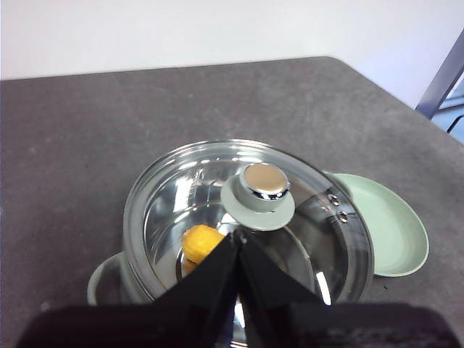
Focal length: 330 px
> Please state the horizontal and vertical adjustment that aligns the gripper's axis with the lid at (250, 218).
right: 1.1 centimetres, down: 6.3 centimetres
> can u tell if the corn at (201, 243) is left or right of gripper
left
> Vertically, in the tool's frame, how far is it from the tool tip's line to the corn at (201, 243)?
down: 11.9 centimetres
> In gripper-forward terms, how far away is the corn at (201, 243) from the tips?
18.6 centimetres
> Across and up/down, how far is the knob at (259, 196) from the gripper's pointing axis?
right: 1.8 centimetres, down: 4.2 centimetres
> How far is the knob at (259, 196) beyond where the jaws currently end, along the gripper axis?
13.6 centimetres
